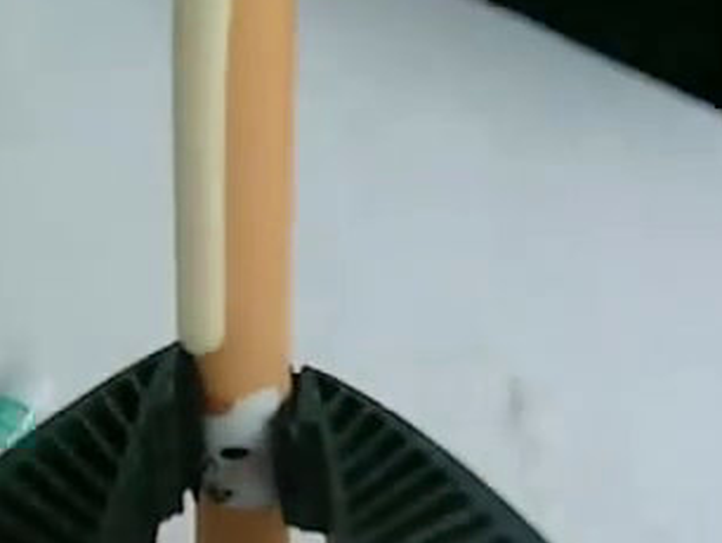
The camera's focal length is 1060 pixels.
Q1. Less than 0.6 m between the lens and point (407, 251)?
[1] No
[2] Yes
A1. 2

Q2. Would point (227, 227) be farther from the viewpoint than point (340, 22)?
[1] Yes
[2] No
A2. 2

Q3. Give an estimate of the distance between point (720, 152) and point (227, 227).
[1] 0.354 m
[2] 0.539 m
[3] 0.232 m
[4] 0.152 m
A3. 1

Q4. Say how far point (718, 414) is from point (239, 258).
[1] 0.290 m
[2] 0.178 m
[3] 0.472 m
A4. 1

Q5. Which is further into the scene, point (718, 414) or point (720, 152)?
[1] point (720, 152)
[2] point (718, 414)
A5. 1

